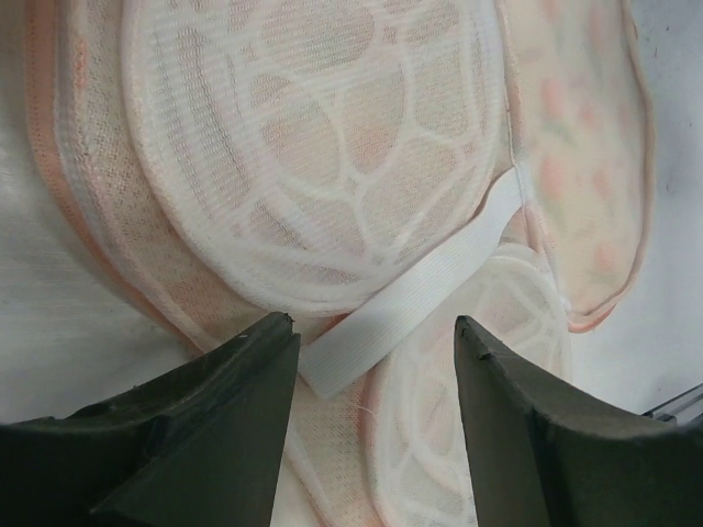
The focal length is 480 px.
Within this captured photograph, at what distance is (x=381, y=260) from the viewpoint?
201 millimetres

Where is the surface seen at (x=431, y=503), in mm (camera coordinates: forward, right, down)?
(237, 41, 122)

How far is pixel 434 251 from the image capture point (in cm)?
22.0

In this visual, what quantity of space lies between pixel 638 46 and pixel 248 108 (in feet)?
1.045

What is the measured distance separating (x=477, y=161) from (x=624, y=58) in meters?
0.199

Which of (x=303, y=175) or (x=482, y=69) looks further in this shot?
(x=482, y=69)

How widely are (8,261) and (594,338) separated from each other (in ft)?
1.157

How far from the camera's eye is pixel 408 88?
0.652ft

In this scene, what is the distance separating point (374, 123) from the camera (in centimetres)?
19.0

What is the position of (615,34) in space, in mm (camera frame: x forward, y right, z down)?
(308, 179, -155)

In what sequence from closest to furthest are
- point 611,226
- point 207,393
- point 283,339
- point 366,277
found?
point 207,393 → point 283,339 → point 366,277 → point 611,226

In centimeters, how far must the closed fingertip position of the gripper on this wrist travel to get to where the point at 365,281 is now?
4.9

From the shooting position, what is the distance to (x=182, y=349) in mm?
154

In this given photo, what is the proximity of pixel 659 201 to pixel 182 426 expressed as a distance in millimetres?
444

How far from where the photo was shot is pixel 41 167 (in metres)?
0.124

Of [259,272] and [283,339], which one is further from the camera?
[259,272]

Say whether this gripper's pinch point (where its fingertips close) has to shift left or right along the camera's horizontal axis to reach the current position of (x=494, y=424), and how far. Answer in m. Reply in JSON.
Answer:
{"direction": "right", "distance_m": 0.020}

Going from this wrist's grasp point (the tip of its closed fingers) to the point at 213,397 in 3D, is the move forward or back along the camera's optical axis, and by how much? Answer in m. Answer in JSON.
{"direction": "back", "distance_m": 0.065}

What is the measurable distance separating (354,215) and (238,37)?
73mm

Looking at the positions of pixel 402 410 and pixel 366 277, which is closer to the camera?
pixel 366 277

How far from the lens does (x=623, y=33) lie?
0.315m

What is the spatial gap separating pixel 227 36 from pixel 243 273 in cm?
7.5

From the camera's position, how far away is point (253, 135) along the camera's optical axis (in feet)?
0.524

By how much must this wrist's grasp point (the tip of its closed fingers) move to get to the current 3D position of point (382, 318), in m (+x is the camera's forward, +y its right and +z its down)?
(0.056, 0.007, 0.005)

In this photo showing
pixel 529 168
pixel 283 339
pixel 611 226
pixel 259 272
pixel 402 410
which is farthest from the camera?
pixel 611 226

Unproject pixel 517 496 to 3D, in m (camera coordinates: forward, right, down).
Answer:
(0.070, 0.025, 0.036)

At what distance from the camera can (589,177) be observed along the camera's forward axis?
0.306 m
